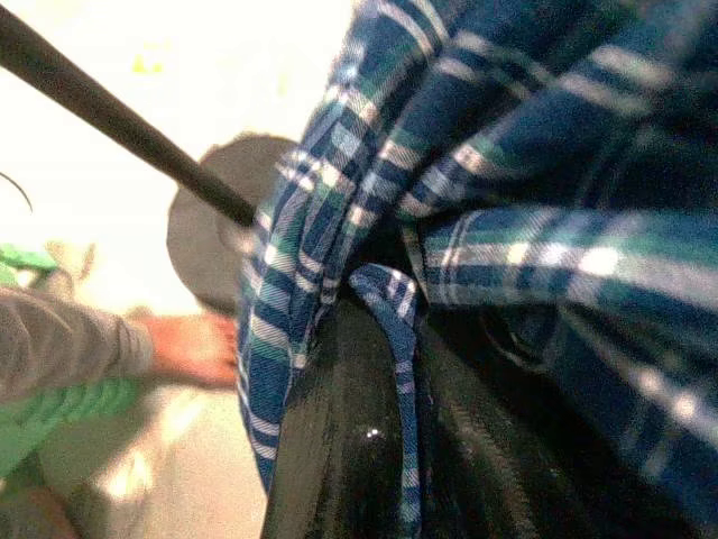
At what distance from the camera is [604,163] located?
66 millimetres

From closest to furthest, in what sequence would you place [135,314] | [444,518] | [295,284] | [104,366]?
[444,518] → [295,284] → [104,366] → [135,314]

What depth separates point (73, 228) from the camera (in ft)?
2.46

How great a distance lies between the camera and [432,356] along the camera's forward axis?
0.07 m

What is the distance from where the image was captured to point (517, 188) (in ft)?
0.23

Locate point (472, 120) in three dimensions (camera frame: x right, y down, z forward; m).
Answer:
(0.017, -0.023, 0.072)

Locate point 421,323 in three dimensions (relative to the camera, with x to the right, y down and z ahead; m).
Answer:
(0.010, 0.010, 0.083)

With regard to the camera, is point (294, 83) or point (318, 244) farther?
point (294, 83)

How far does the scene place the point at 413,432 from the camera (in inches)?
3.04

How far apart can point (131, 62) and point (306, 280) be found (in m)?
0.88

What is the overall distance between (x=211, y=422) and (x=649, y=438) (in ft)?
2.18

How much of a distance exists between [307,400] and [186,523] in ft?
2.26

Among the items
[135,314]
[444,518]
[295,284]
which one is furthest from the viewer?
[135,314]

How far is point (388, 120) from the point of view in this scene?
0.07 metres

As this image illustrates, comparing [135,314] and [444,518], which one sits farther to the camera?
[135,314]

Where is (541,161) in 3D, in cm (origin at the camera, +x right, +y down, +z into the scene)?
(2.5, -1.5, 6.4)

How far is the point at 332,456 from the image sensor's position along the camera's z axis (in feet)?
0.19

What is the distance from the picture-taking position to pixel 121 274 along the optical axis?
72.1 cm

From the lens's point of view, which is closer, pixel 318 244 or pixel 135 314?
pixel 318 244

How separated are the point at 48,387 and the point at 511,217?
53.8cm

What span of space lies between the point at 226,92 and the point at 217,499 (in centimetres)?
61.8

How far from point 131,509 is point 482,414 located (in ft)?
2.44

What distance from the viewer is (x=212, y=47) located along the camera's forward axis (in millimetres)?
767
